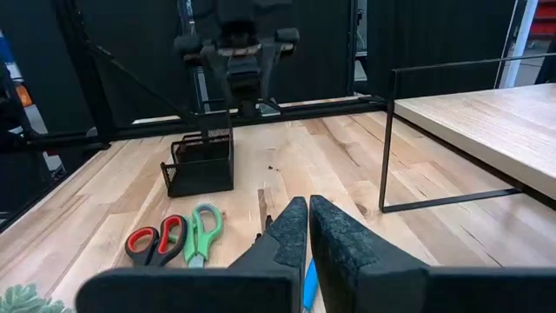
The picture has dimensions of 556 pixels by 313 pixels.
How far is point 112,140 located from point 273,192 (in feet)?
1.80

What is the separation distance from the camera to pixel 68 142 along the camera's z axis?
0.77m

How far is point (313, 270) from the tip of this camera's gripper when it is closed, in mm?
204

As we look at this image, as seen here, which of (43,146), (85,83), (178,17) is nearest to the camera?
(85,83)

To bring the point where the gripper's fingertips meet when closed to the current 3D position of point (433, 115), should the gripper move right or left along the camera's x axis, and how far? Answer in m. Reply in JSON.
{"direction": "right", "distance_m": 0.133}

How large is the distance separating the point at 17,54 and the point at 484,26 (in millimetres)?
2309

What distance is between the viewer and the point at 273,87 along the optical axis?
4.886 feet

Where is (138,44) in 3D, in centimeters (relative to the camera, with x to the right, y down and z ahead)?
(-65.1, -52.3, 128.5)

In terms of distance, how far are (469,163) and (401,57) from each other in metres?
1.23

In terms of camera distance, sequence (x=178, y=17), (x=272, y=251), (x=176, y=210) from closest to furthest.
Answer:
(x=272, y=251), (x=176, y=210), (x=178, y=17)

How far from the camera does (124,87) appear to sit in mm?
1249

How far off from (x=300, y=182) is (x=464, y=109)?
250 mm

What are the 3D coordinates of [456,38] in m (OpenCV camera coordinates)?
(0.929, -0.623, 1.451)

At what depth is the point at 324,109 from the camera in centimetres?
77.6

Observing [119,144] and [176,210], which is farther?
[119,144]

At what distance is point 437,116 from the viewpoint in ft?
0.82

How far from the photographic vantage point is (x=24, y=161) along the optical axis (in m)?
0.88

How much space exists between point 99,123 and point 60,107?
99.2cm

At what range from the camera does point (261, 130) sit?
2.246 ft

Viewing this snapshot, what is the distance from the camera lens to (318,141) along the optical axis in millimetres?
598

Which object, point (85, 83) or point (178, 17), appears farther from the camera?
point (178, 17)

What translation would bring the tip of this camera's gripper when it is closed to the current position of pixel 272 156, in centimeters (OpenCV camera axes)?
(-2.4, -2.0, 43.6)

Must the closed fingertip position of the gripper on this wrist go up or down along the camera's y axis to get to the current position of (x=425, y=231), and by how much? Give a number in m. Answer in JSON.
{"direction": "down", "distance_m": 0.068}

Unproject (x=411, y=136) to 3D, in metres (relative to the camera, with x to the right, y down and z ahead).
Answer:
(0.275, -0.043, 0.580)

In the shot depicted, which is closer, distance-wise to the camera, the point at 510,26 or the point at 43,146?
the point at 43,146

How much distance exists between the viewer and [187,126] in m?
0.74

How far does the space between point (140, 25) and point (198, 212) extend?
1208 mm
